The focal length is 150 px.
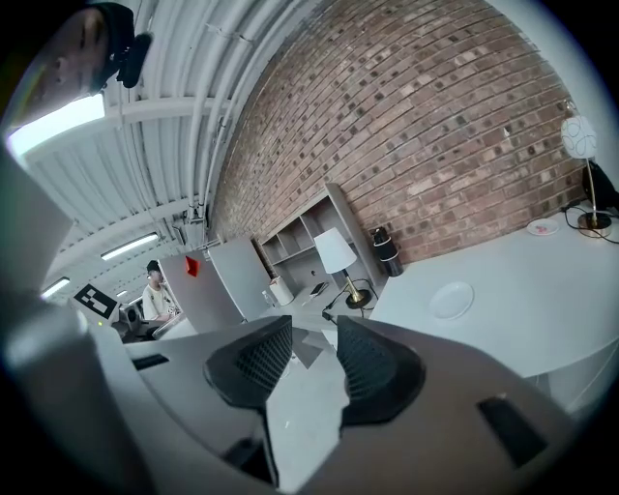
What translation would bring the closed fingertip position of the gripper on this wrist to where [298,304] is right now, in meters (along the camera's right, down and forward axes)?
(-0.106, 0.379, 0.895)

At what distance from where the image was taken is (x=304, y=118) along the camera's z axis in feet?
2.435

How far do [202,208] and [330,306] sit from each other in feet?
8.478

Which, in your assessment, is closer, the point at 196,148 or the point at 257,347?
the point at 257,347

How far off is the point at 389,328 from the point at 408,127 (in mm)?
775

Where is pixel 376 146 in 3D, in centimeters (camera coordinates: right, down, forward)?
(29.5, -46.0, 59.1)

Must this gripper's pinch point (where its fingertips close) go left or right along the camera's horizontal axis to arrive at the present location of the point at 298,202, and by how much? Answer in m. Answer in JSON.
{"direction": "left", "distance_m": 0.108}

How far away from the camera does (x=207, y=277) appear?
1.146m

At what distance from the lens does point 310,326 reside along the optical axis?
0.669 metres

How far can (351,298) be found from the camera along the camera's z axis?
26.78 inches

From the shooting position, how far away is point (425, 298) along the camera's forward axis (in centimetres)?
42.6

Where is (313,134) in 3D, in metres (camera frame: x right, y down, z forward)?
(-0.003, -0.646, 0.756)

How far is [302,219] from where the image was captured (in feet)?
2.853

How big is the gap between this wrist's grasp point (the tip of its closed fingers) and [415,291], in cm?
56.7

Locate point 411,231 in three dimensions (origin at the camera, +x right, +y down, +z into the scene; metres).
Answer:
(0.476, -0.060, 0.643)

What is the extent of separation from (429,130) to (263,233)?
1.520 m

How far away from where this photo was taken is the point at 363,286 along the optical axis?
784mm

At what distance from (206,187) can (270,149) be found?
4.556ft

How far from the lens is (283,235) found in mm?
1098

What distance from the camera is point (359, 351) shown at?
78mm

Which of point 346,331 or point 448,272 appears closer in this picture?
point 346,331

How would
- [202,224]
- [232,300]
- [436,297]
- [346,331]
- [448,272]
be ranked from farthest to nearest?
[202,224] → [232,300] → [448,272] → [436,297] → [346,331]

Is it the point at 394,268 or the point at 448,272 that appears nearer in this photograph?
the point at 448,272

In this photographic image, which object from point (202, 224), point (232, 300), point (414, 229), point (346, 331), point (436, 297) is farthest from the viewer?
point (202, 224)

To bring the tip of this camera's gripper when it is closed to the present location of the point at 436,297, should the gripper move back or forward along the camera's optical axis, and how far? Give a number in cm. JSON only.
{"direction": "forward", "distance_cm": 27.1}

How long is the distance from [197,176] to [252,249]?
143.5cm

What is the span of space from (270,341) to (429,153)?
782mm
